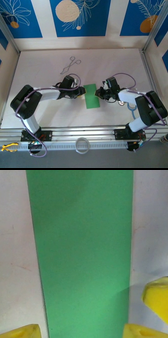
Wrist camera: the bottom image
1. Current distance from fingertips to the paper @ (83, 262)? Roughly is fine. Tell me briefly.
The distance separating the paper @ (83, 262) from the fingertips is 0.06m.
